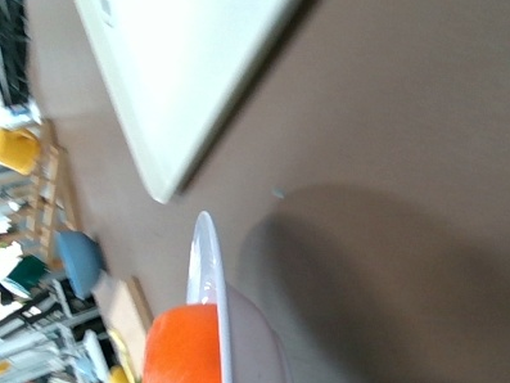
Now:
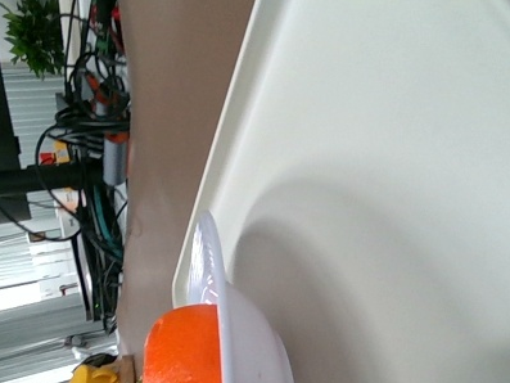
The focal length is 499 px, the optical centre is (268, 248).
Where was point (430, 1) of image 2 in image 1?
out of view
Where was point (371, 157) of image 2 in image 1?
out of view
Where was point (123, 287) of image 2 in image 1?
[30, 37]
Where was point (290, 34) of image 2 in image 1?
out of view
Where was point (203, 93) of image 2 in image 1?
out of view
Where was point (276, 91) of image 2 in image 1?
out of view
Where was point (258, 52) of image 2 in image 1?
out of view
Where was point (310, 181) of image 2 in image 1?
out of view
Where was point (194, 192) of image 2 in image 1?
out of view
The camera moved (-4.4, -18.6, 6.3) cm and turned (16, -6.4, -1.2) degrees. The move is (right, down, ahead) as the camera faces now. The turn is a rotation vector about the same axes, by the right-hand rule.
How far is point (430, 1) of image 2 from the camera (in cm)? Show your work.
Same point in image 1: out of view, so can't triangulate
Depth by eye ≈ 12.9 cm
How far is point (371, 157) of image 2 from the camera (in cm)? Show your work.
Same point in image 1: out of view, so can't triangulate
Depth by eye ≈ 16.5 cm
